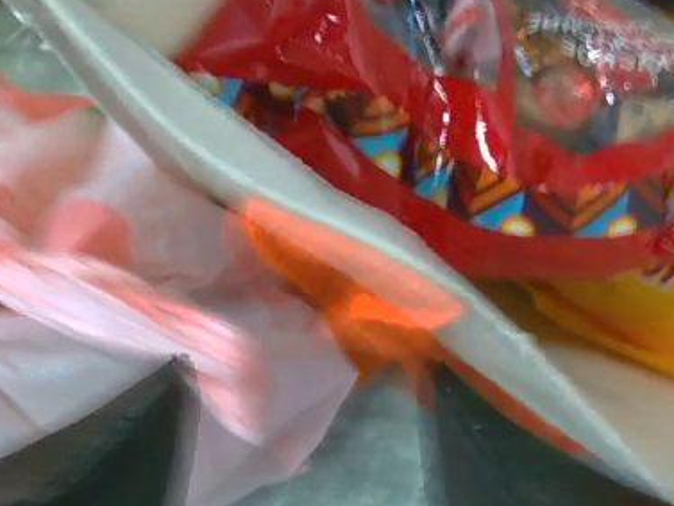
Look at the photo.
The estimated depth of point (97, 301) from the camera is 190 mm.
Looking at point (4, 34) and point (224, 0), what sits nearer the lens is point (224, 0).
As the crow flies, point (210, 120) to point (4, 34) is 334 mm.
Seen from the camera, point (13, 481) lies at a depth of 81 mm.
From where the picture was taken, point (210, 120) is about 123 mm away.
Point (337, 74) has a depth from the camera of 182 mm.
